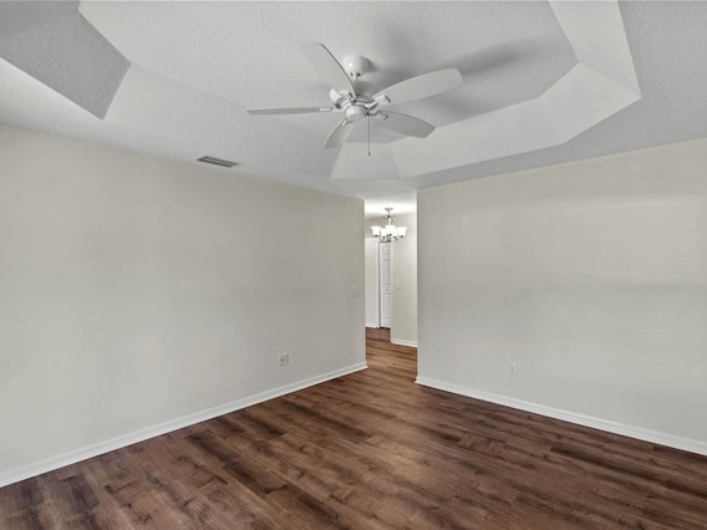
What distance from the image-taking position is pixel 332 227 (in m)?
4.73

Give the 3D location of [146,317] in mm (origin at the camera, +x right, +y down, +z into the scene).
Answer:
(-1828, 471, 3168)

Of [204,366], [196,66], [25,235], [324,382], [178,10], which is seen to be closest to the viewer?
[178,10]

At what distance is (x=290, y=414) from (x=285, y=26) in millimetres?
3253

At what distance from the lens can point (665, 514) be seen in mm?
1951

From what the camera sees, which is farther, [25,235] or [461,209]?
[461,209]

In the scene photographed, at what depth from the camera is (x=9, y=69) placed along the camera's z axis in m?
1.91

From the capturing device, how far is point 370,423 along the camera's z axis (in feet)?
10.8

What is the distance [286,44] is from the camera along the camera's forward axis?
1.92 m

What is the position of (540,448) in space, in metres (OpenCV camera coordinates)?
(1.53, 1.49, 2.73)

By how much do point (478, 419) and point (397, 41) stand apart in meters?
3.22

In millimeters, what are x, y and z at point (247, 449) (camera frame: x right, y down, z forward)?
(-862, 1514, 2877)

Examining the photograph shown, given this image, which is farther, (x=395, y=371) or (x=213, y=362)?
(x=395, y=371)

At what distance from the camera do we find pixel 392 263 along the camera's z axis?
6.91 m

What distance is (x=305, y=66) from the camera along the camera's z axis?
2.13 metres

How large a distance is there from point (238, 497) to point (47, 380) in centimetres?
170

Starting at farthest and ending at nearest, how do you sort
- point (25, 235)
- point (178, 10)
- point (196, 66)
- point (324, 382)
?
point (324, 382), point (25, 235), point (196, 66), point (178, 10)

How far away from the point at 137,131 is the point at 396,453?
3161 millimetres

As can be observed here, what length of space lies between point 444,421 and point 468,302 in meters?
1.34

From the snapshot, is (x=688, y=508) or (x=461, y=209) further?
(x=461, y=209)

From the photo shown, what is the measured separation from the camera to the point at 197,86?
2.42 metres

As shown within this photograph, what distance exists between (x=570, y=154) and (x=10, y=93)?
4.07 metres

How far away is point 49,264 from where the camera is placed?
2710 mm
